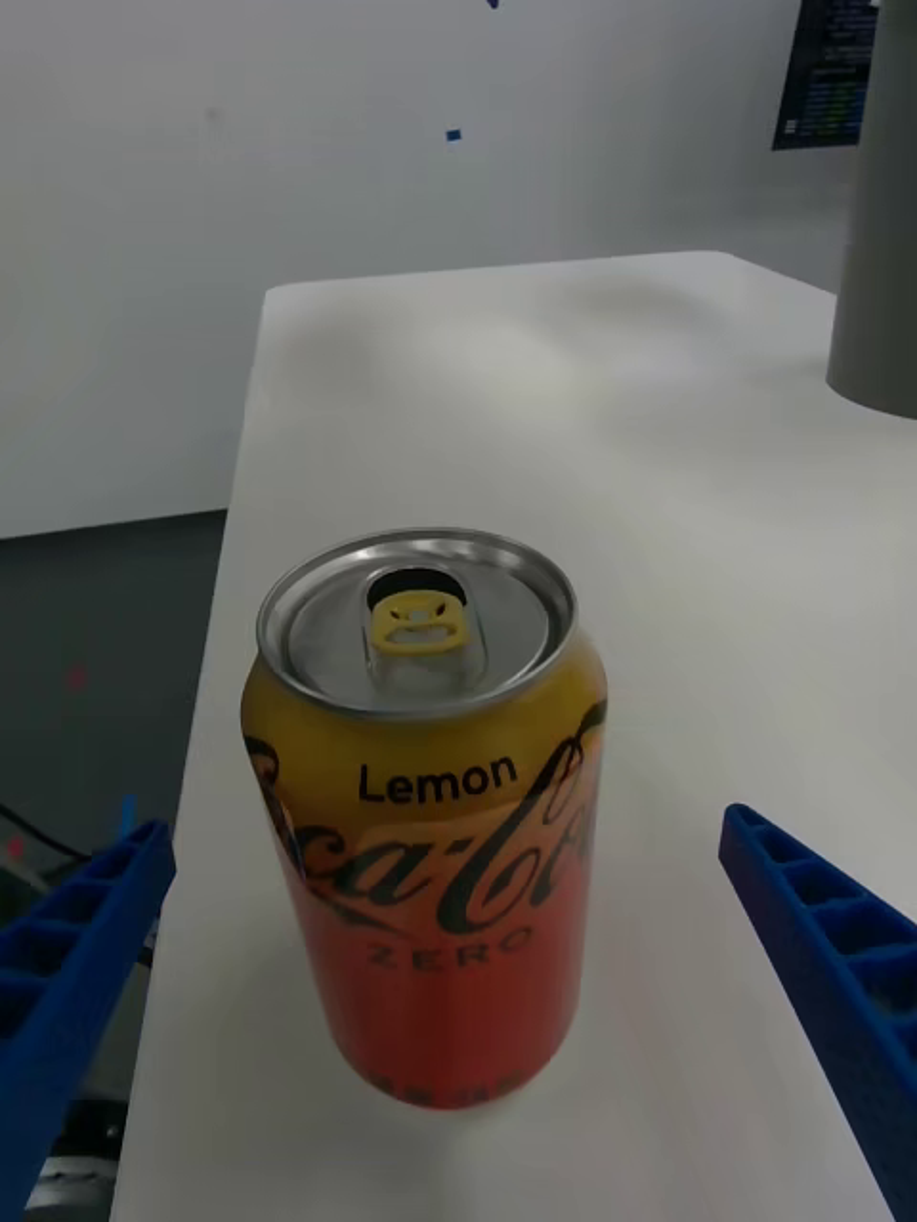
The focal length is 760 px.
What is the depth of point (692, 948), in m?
0.201
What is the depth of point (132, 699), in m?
1.525
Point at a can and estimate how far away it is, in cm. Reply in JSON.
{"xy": [425, 760], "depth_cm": 11.0}
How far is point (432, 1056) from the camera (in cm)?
15.5
